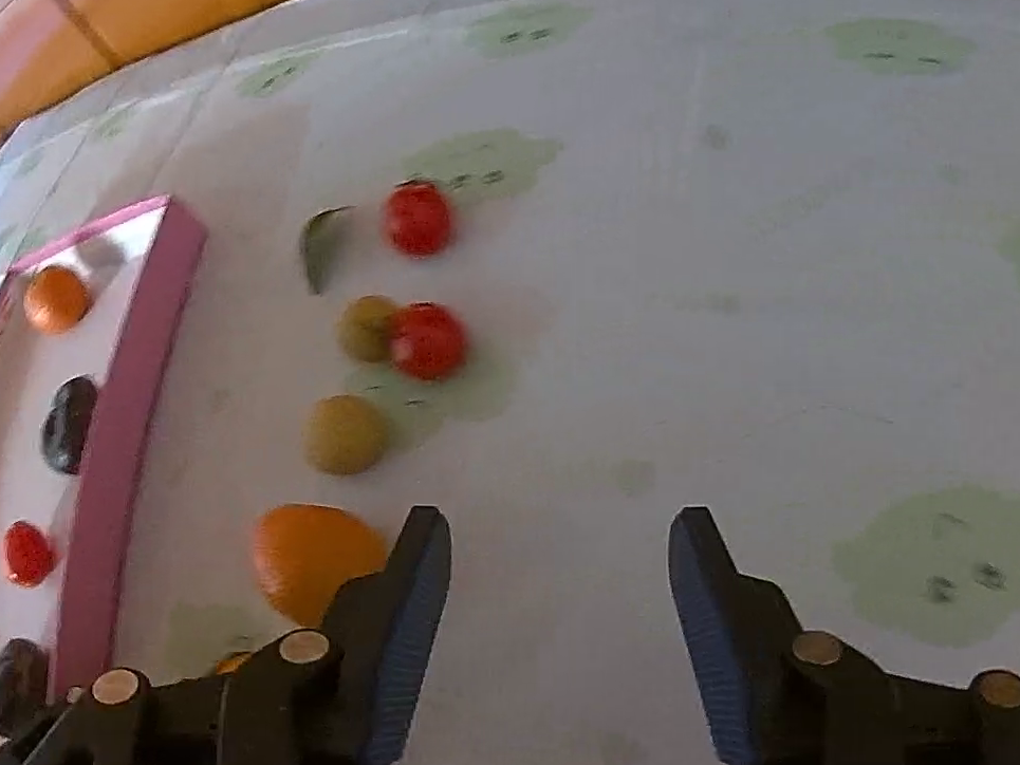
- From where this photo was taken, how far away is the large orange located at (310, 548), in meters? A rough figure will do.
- I'd estimate 0.17 m.
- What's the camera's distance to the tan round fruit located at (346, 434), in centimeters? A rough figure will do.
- The depth is 20 cm.
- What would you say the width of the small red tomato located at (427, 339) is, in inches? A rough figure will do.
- 1 in, roughly.
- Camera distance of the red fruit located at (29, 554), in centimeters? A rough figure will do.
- It's roughly 22 cm from the lens.
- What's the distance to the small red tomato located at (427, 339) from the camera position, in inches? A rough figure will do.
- Maybe 8 in.
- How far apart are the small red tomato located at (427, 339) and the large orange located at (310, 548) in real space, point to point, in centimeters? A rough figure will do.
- Somewhere around 8 cm.
